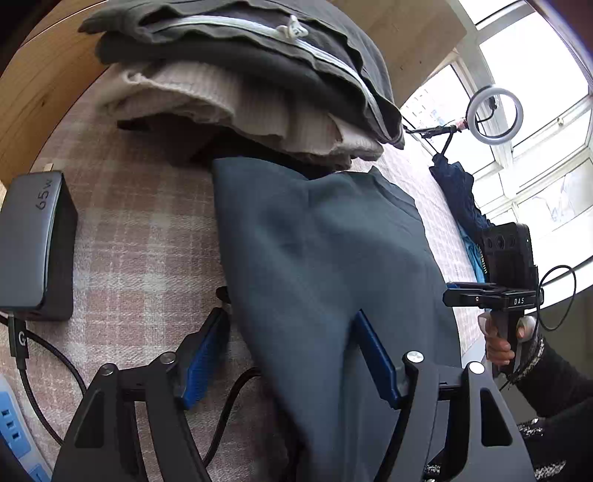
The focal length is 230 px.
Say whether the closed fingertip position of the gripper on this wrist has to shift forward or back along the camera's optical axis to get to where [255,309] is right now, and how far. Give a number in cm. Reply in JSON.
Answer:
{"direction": "back", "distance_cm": 3.6}

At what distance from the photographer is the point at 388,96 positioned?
176 mm

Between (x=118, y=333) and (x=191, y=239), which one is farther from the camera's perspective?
(x=191, y=239)

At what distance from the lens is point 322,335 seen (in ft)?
0.34

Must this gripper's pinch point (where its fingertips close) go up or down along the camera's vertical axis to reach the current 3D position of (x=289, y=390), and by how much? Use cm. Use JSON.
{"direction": "down", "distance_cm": 2.7}

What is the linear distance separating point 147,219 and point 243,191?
0.217 ft

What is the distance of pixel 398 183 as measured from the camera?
37.2 centimetres

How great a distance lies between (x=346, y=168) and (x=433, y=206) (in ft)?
1.29

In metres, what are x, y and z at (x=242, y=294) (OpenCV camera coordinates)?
(-0.022, 0.020, 0.096)

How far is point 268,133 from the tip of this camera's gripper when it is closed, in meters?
0.12

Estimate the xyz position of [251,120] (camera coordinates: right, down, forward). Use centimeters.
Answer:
(-2.7, -8.3, 12.9)

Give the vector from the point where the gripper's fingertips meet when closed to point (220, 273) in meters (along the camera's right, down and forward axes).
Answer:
(-0.044, -0.020, 0.004)

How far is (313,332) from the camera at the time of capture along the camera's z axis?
102mm

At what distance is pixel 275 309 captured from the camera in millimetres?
97

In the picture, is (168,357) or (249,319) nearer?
(168,357)

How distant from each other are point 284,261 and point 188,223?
0.07 m

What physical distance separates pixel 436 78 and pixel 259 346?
95.6 cm

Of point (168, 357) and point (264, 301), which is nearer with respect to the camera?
point (168, 357)

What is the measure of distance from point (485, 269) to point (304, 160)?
0.69 metres

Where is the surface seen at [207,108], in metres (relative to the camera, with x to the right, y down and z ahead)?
(-0.047, -0.077, 0.101)

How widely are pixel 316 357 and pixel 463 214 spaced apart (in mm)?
691

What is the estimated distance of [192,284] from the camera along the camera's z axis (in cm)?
12.2

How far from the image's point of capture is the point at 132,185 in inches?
4.67

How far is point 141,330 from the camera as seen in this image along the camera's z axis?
3.74 inches

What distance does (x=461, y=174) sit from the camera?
1.872ft

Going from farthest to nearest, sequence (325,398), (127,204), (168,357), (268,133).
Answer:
(268,133), (127,204), (325,398), (168,357)

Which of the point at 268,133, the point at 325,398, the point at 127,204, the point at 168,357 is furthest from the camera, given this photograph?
the point at 268,133
